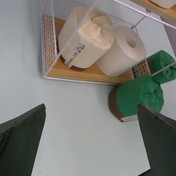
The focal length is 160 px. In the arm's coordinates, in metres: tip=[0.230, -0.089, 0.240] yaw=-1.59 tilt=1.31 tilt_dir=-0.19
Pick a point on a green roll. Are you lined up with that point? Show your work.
Green roll: pixel (138, 98)
Going straight down, the gripper lands at: (33, 130)
Gap right in the picture ≈ 0.213 m
Gap up in the picture ≈ 0.078 m
Picture right, in the arm's axes = (cos(yaw), sin(yaw)) = (cos(-1.59), sin(-1.59)) = (-0.019, -1.000)
Picture up, in the arm's axes = (-sin(yaw), cos(yaw)) = (1.000, -0.019)
Move = gap right × picture right + gap up × picture up = 0.213 × (-0.019, -1.000) + 0.078 × (1.000, -0.019) = (0.074, -0.214) m
Goal = tip + move = (0.230, -0.089) + (0.074, -0.214) = (0.304, -0.303) m
Length of the move = √(0.074² + (-0.214)²) = 0.226 m
Lined up (within 0.02 m)? 0.226 ≥ 0.02, so no
